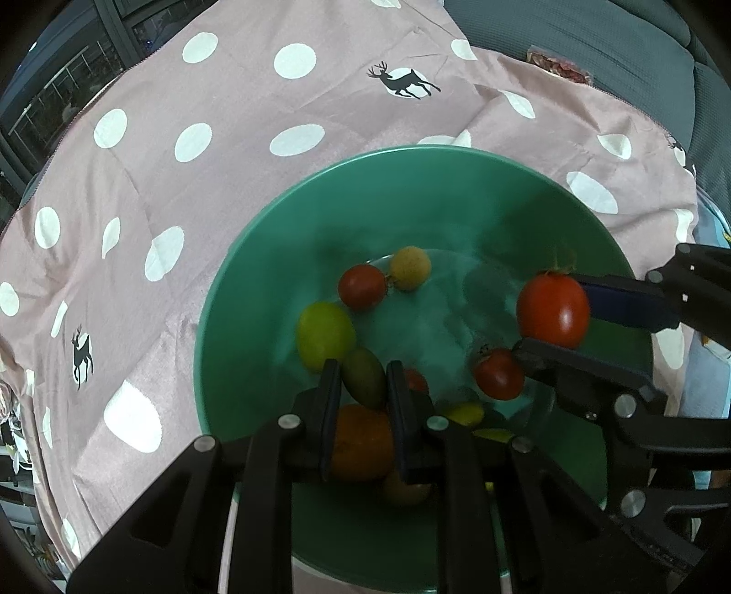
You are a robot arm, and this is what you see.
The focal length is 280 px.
> depth of the green bowl at 411,152
5.4 inches
> In three-dimensional space, how far apart are the dark green oval tomato at 364,389 and the surface at 467,421?
2.5 inches
> Please give distance of the green bowl at 411,152 from the surface at 297,391.
6.0 inches
> I want to know how far the surface at 297,391 is from the camera.
6.2 inches
> Is the dark green oval tomato at 364,389 out past 3 inches from the camera?
yes
> Compute the depth of the larger red tomato at 553,311 in camera coordinates.
3.1 inches
> Please report the distance between the lens and the pink cloth at 228,192.
10.5 inches
> Looking at this photo, what's the depth of the surface at 349,444?
4.7 inches
